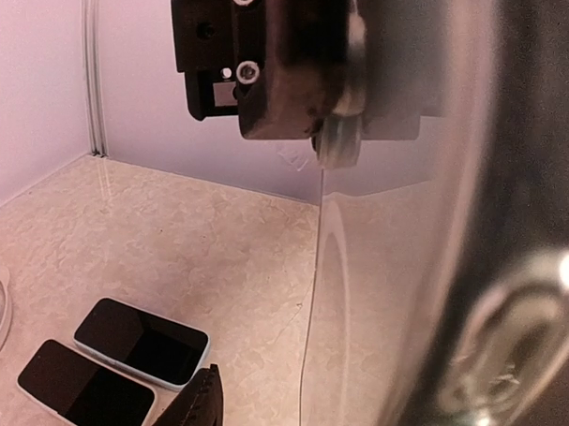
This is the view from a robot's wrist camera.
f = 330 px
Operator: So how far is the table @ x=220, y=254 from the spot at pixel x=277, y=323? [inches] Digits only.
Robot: 5.6
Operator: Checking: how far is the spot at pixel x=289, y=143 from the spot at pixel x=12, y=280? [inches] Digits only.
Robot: 21.3
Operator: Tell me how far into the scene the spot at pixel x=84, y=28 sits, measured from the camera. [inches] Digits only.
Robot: 23.6
